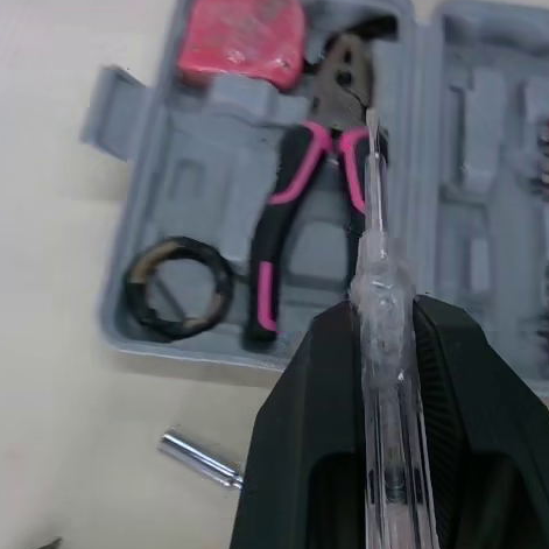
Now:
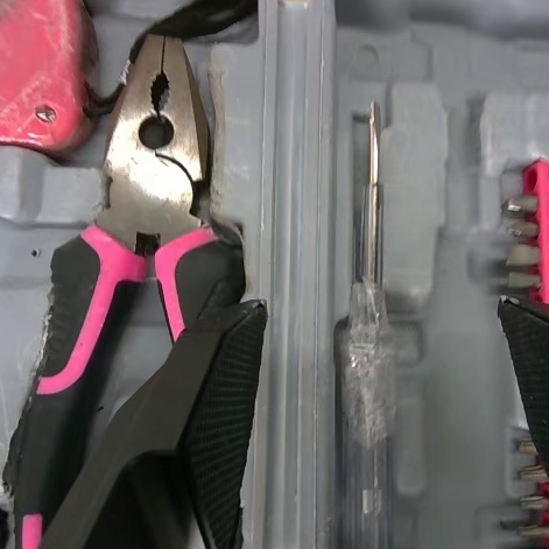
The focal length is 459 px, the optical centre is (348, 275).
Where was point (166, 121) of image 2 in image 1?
[349, 74]
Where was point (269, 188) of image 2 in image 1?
[407, 109]
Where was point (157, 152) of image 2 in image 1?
[344, 87]
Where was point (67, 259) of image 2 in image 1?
[293, 134]
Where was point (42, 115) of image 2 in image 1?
[282, 66]
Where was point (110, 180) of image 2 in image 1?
[317, 100]
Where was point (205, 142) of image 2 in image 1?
[369, 88]
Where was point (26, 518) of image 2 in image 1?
[262, 262]
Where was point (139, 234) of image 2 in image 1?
[332, 129]
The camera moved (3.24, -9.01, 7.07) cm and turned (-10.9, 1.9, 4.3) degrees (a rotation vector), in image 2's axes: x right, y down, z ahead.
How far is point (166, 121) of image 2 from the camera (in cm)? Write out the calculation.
In image 1: (349, 74)
Lens distortion: small
Without the rotation = (349, 74) rotated by (10.9, -1.9, -4.3) degrees = (313, -40)
Disparity in y = -40 - 121 = -161 px
Pixels from centre = -40 - 275 = -315 px
Depth = (focal length * move down - pixels from centre * move ahead) / disparity = (459 * (-9.01) - (-315) * 7.07) / (-161) = (-4135.59 - (-2227.05)) / (-161) = -1908.54 / (-161) = 11.9 cm
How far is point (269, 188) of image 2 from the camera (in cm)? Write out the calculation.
In image 1: (407, 109)
Lens distortion: small
Without the rotation = (407, 109) rotated by (10.9, -1.9, -4.3) degrees = (379, -1)
Disparity in y = -1 - 188 = -189 px
Pixels from centre = -1 - 275 = -276 px
Depth = (focal length * move down - pixels from centre * move ahead) / disparity = (459 * (-9.01) - (-276) * 7.07) / (-189) = (-4135.59 - (-1951.32)) / (-189) = -2184.27 / (-189) = 11.6 cm
